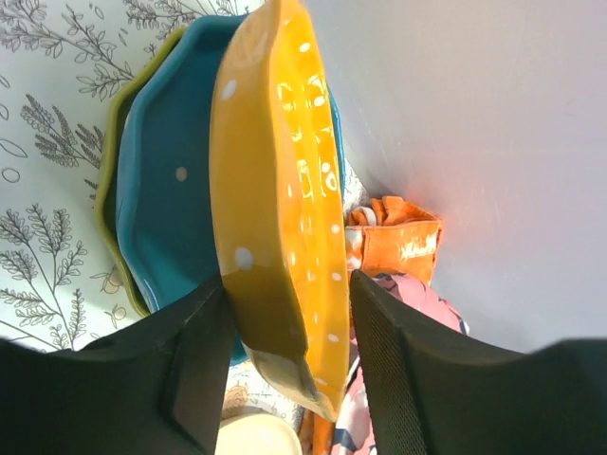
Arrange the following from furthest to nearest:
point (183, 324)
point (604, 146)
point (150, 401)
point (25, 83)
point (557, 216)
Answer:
point (557, 216), point (604, 146), point (25, 83), point (183, 324), point (150, 401)

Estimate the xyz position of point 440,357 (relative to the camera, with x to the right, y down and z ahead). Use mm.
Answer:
(24, 21, 61)

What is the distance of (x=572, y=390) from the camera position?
34mm

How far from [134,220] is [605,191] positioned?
37.5cm

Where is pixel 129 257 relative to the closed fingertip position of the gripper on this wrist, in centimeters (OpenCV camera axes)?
(-6.7, -0.7, 0.3)

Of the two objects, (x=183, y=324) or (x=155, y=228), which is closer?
(x=183, y=324)

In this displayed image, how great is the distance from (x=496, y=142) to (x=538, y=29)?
106 millimetres

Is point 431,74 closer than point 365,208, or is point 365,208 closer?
point 431,74

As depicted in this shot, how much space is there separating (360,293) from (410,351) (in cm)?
5.3

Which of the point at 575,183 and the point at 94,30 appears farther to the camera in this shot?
the point at 575,183

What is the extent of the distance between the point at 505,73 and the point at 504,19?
0.136 ft

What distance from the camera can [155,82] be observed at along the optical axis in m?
0.147

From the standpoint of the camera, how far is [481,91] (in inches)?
10.98

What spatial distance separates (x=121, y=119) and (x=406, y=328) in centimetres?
14.9

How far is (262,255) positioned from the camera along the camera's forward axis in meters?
0.106

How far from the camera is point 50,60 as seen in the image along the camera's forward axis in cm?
16.2

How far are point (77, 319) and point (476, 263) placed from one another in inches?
19.94

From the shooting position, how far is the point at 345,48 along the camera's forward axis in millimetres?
291

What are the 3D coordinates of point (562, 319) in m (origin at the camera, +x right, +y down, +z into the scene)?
(0.428, 0.143, 0.589)

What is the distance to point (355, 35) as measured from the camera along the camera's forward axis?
0.910 feet

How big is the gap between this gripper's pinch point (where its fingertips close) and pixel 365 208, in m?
0.239

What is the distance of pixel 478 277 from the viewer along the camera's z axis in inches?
22.37

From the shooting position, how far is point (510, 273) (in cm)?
51.9

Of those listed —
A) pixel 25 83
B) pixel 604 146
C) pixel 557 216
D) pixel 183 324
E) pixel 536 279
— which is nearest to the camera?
pixel 183 324

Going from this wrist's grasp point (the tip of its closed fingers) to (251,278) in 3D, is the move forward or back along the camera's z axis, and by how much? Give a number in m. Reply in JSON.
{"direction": "back", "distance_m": 0.039}

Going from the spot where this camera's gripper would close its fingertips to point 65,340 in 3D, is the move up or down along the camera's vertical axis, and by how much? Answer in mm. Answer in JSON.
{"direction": "down", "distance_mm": 36}

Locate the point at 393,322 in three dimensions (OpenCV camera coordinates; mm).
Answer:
(23, 22, 88)
